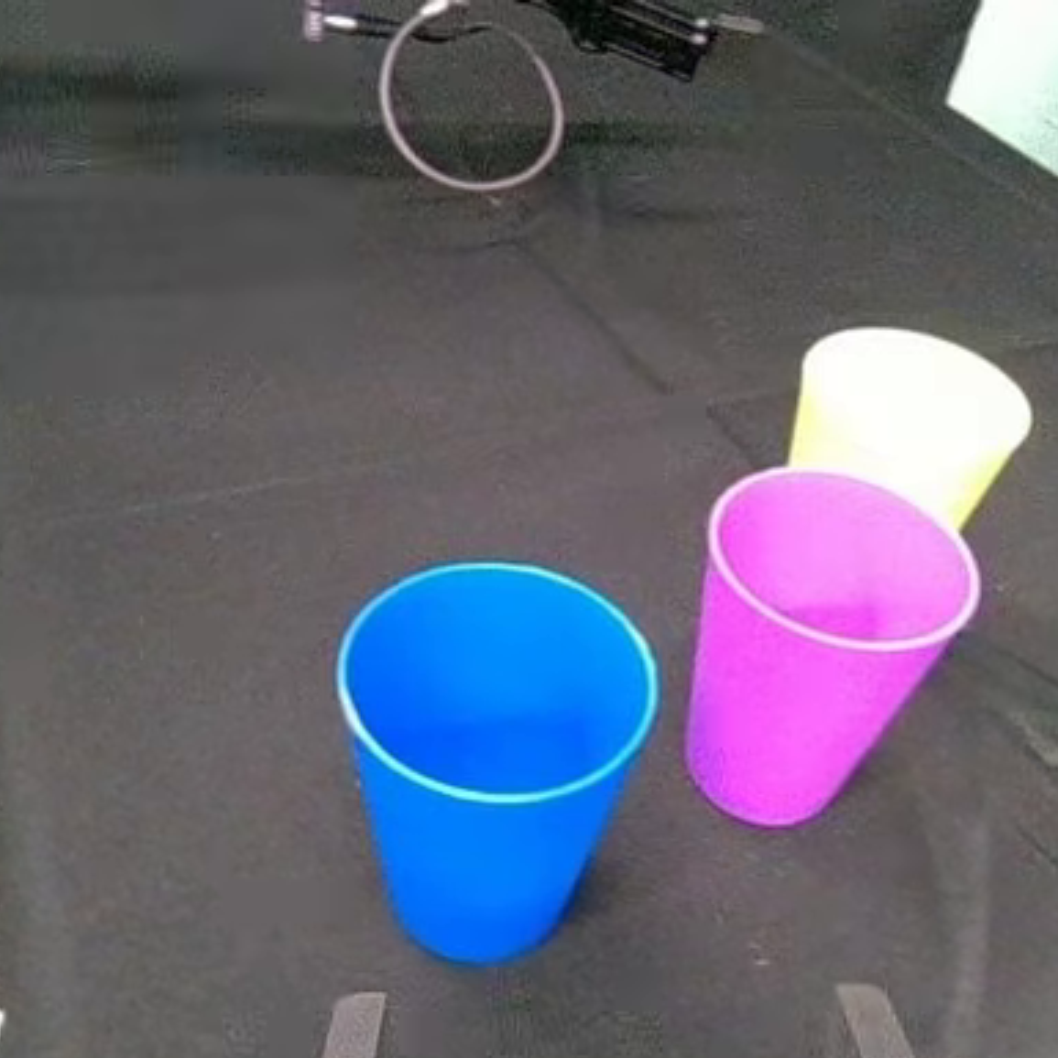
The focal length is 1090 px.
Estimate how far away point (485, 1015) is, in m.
0.26
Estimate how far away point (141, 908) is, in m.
0.27
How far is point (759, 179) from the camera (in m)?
0.59
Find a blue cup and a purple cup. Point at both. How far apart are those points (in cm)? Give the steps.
Blue cup: pixel (496, 685), depth ≈ 26.0 cm
Purple cup: pixel (839, 589), depth ≈ 29.4 cm
Offset in the image plane ≈ 9.5 cm
Depth offset = 29.4 - 26.0 = 3.4 cm
Straight-line distance = sqrt(offset in the image plane^2 + depth offset^2) = sqrt(9.5^2 + 3.4^2) = 10.1 cm
